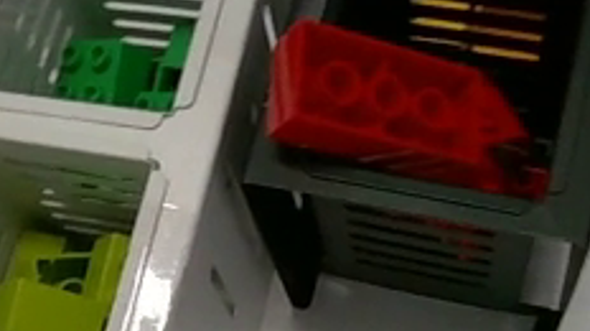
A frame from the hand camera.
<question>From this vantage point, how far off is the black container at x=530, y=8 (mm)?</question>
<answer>~336 millimetres.</answer>
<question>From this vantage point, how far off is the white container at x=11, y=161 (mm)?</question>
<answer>~348 millimetres.</answer>
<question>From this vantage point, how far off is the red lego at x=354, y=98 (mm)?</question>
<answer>~295 millimetres.</answer>
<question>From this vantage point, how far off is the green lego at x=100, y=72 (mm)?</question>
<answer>~396 millimetres.</answer>
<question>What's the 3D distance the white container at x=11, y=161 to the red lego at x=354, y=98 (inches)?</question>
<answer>~4.9 inches.</answer>
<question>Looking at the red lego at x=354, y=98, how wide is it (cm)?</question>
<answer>~3.7 centimetres.</answer>
